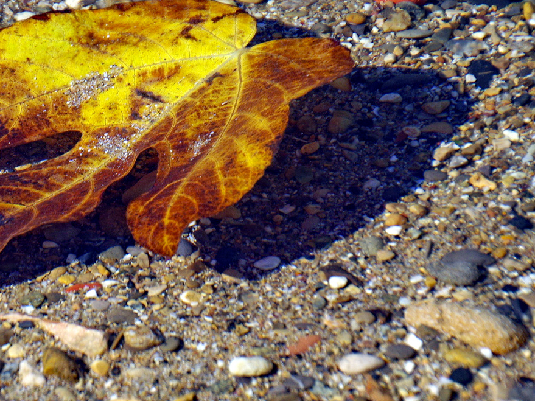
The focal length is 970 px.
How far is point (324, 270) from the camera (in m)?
0.302
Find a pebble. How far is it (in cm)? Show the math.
Position in the image: (468, 324)
Edges: (406, 309), (527, 341)
Size in pixels = √((527 - 406)² + (341 - 309)²) = 125 px
Physical size ≈ 3.6 cm
Distance = focal length · physical size / size in pixels = 970 · 3.6 / 125 = 27.9 cm
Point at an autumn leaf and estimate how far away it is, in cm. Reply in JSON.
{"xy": [114, 116], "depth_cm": 30.7}
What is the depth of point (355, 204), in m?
0.320
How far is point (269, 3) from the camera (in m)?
0.392
